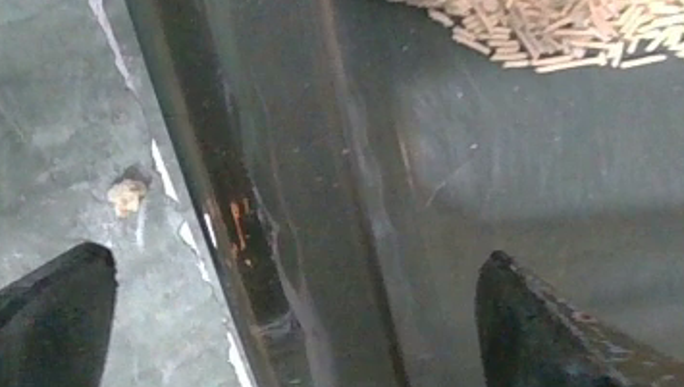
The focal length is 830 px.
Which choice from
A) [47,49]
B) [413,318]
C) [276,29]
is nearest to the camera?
[276,29]

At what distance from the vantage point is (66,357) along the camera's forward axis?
0.123m

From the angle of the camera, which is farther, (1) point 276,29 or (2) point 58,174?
(2) point 58,174

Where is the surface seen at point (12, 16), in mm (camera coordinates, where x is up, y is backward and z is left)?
(41, -187, 75)

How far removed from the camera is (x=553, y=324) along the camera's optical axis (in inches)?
4.18

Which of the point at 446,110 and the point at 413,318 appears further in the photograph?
the point at 413,318

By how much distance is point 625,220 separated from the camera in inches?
8.22

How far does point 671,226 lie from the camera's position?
0.688ft

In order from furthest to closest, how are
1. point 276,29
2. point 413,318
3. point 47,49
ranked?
point 413,318, point 47,49, point 276,29

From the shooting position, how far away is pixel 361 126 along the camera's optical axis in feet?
0.642

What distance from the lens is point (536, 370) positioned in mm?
110

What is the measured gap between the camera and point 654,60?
7.50 inches

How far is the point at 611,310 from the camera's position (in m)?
0.221

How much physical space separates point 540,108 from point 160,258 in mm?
102

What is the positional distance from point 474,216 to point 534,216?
0.59 inches

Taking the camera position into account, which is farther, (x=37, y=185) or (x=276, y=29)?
(x=37, y=185)

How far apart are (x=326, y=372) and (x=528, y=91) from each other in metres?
0.094

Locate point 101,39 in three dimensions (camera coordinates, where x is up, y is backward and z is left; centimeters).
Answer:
(3.6, -19.0, 5.6)

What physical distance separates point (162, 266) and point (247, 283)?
91 mm

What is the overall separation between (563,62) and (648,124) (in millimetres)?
27

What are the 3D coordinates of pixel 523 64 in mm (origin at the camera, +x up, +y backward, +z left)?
(30, -190, -41)

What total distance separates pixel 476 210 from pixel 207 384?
90 mm

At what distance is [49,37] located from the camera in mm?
189
